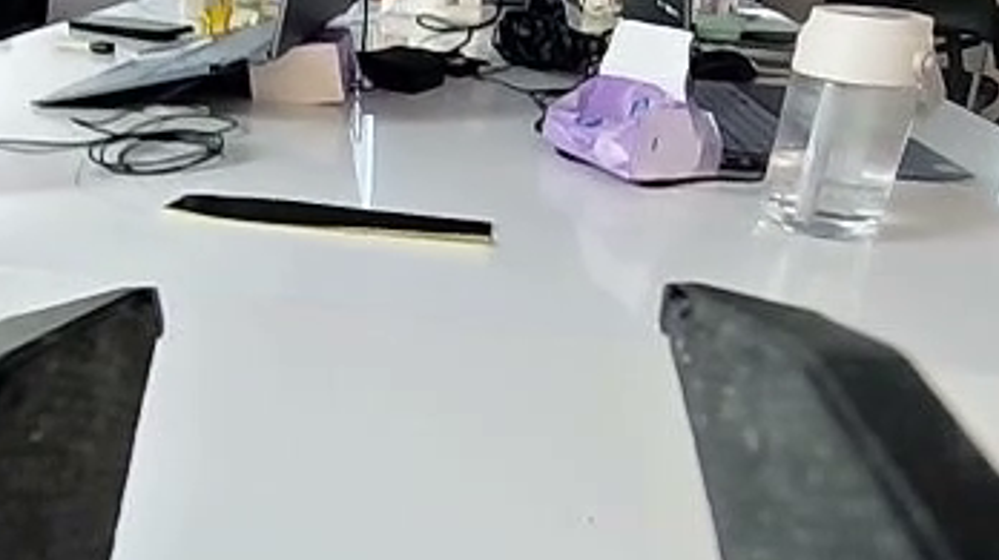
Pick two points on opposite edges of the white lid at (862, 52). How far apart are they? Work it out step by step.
Actual span ≈ 4.9 cm
Opposite edges: (861, 85), (864, 7)
Span in the image = √((864 − 861)² + (85 − 7)²) = 78 px
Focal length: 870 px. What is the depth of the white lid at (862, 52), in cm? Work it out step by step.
Distance = focal length × actual span / span in the image = 870 × 4.9 / 78 = 54.7 cm
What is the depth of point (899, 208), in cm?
67.8
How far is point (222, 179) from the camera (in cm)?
64.7
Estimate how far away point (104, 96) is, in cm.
78.9
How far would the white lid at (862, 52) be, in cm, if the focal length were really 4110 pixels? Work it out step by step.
Distance = focal length × actual span / span in the image = 4110 × 4.9 / 78 = 258.2 cm
